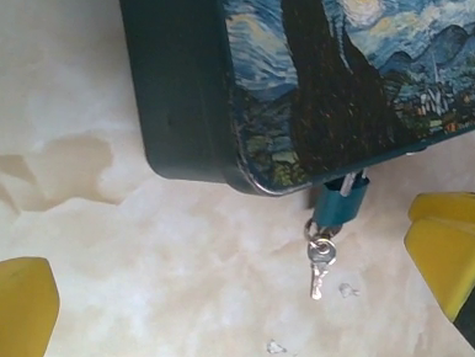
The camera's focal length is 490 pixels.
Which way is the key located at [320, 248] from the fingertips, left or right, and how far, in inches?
Just about 0.5 inches right.
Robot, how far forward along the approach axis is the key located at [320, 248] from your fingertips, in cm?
Roughly 12.5 centimeters.
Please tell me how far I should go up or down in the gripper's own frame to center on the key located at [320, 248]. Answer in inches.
Move the gripper 4.0 inches down.
